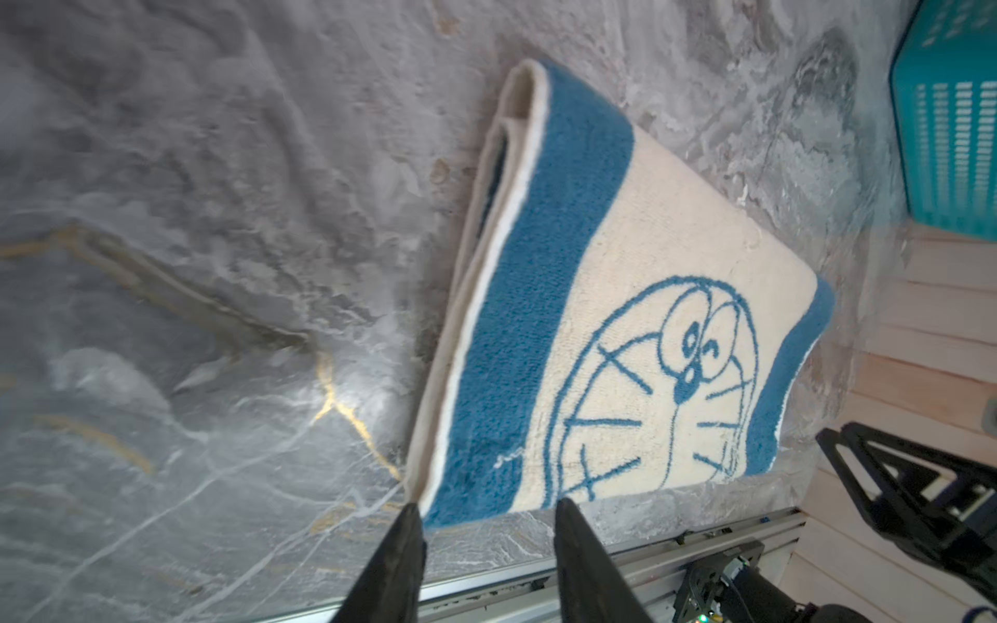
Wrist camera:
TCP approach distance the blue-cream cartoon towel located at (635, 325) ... 4 in
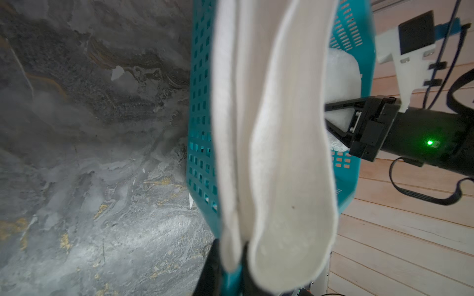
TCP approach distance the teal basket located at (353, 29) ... 9 in
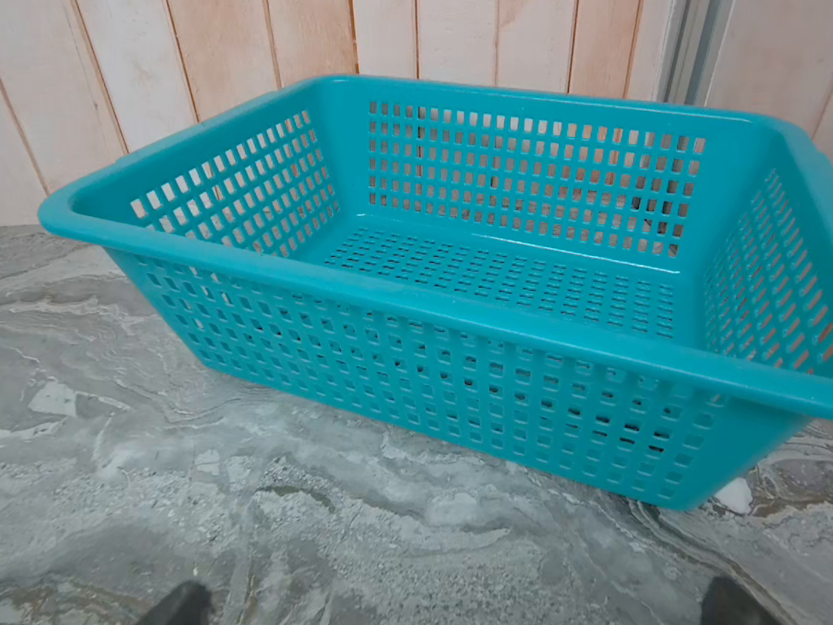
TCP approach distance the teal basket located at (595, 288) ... 11 in
